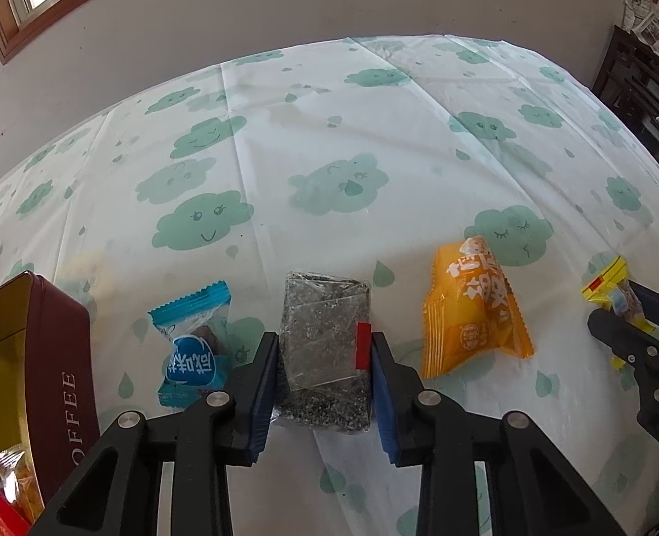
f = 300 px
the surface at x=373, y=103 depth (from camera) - 0.24m.
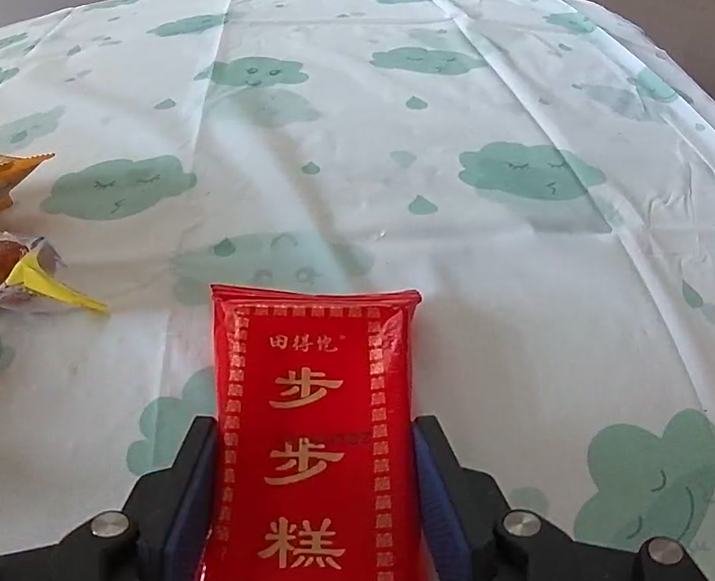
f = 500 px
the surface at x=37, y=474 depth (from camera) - 0.11m.
